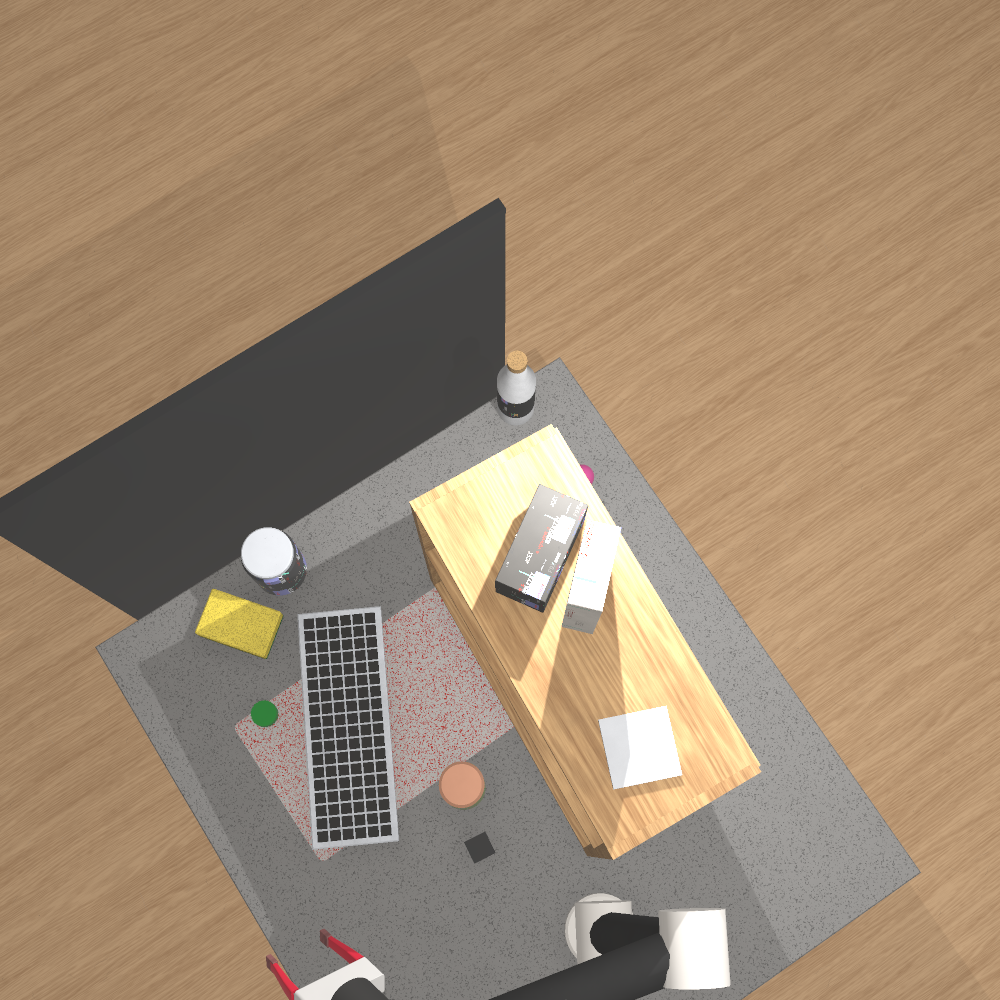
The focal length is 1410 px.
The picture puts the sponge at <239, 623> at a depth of 2.17 m.
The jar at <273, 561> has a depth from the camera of 2.09 m.
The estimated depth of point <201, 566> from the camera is 2.80 m.
